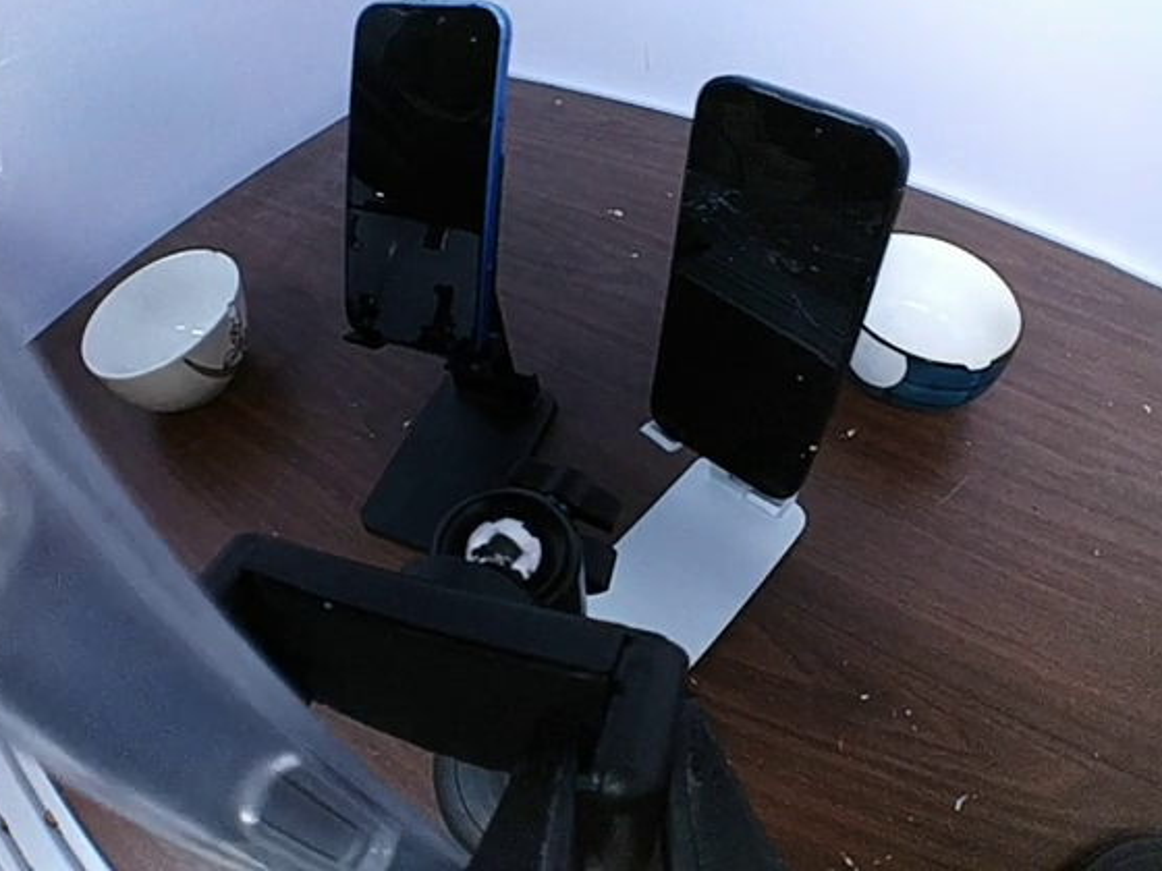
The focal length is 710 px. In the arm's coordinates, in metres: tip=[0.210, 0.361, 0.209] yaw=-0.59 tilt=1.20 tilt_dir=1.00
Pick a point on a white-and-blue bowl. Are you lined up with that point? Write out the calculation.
White-and-blue bowl: pixel (943, 326)
Where the gripper would land if lowered vertically: (620, 745)
Error right in the picture ≈ 0.196 m
Error up in the picture ≈ 0.276 m
Picture right, in the arm's axes = (cos(yaw), sin(yaw)) = (cos(-0.59), sin(-0.59)) = (0.831, -0.556)
Picture up, in the arm's axes = (-sin(yaw), cos(yaw)) = (0.556, 0.831)
Move = error right × picture right + error up × picture up = 0.196 × (0.831, -0.556) + 0.276 × (0.556, 0.831) = (0.316, 0.120) m
Target = tip + move = (0.210, 0.361) + (0.316, 0.120) = (0.526, 0.481) m
Distance to move = √(0.316² + 0.120²) = 0.338 m
Lined up (within 0.02 m)? 0.338 ≥ 0.02, so no
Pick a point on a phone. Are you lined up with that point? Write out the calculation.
Phone: pixel (795, 181)
Where the gripper would land if lowered vertically: (620, 745)
Error right in the picture ≈ 0.055 m
Error up in the picture ≈ 0.156 m
Picture right, in the arm's axes = (cos(yaw), sin(yaw)) = (cos(-0.59), sin(-0.59)) = (0.831, -0.556)
Picture up, in the arm's axes = (-sin(yaw), cos(yaw)) = (0.556, 0.831)
Move = error right × picture right + error up × picture up = 0.055 × (0.831, -0.556) + 0.156 × (0.556, 0.831) = (0.132, 0.099) m
Target = tip + move = (0.210, 0.361) + (0.132, 0.099) = (0.342, 0.460) m
Distance to move = √(0.132² + 0.099²) = 0.165 m
Lined up (within 0.02 m)? 0.165 ≥ 0.02, so no
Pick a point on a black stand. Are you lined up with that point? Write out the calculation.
Black stand: pixel (486, 415)
Where the gripper would land if lowered vertically: (620, 745)
Error right in the picture ≈ -0.080 m
Error up in the picture ≈ 0.229 m
Picture right, in the arm's axes = (cos(yaw), sin(yaw)) = (cos(-0.59), sin(-0.59)) = (0.831, -0.556)
Picture up, in the arm's axes = (-sin(yaw), cos(yaw)) = (0.556, 0.831)
Move = error right × picture right + error up × picture up = -0.080 × (0.831, -0.556) + 0.229 × (0.556, 0.831) = (0.061, 0.235) m
Target = tip + move = (0.210, 0.361) + (0.061, 0.235) = (0.271, 0.596) m
Distance to move = √(0.061² + 0.235²) = 0.243 m
Lined up (within 0.02 m)? 0.243 ≥ 0.02, so no
